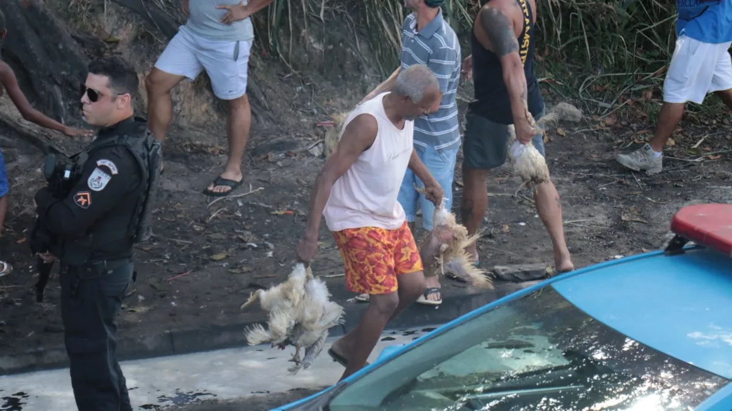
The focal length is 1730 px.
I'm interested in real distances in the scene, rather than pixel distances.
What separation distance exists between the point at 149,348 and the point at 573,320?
4.57m

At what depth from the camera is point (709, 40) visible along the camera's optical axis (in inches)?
571

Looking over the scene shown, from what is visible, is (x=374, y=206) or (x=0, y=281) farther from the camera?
(x=0, y=281)

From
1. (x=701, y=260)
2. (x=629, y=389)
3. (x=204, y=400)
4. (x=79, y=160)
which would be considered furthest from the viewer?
(x=204, y=400)

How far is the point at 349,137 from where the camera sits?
797cm

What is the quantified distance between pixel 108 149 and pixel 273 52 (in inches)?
396

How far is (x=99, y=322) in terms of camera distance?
7332 mm

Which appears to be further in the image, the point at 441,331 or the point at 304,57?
the point at 304,57

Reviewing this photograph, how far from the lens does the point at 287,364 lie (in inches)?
377

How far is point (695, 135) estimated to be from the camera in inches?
705

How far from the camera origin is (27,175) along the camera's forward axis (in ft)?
42.5

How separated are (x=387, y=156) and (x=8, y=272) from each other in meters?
3.58

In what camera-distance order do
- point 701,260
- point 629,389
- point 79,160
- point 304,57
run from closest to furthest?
point 629,389, point 701,260, point 79,160, point 304,57

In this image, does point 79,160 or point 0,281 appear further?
point 0,281

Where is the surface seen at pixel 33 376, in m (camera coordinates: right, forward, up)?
(-1.72, 8.98, -0.88)

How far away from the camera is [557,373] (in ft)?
16.6

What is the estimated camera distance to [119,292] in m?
7.42

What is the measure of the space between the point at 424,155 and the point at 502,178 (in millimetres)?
5371

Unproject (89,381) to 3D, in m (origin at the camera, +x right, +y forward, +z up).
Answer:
(-1.18, 7.43, -0.75)

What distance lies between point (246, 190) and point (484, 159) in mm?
3325

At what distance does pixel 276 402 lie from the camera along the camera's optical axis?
28.3 feet

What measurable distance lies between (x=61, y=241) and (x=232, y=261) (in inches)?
180

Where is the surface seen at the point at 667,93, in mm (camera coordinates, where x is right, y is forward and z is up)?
(2585, 14891, 964)
